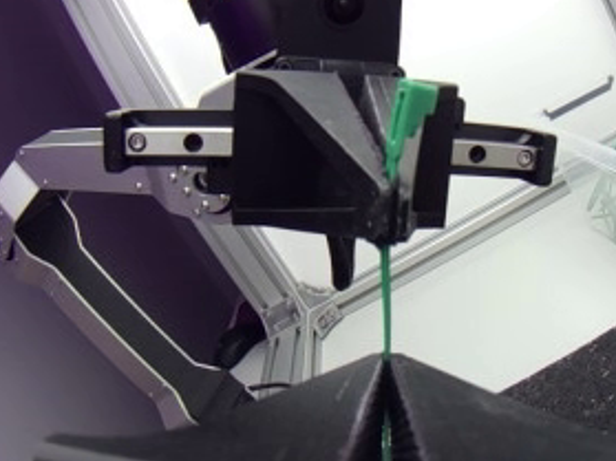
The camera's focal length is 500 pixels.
(1) i need the depth for the surface at (413, 340)
Measure in mm. Say it as you would aloud.
Solution: six hundred forty millimetres
(2) i need the depth for the surface at (270, 265)
Measure in mm. Say it as you would aloud.
Solution: eight hundred five millimetres
(3) i need the depth for the surface at (478, 327)
Measure in mm. Say it as you would aloud.
Solution: five hundred eighty millimetres
(4) i need the depth for the surface at (243, 342)
Measure in mm. Say it as you would aloud.
Solution: nine hundred thirty-three millimetres
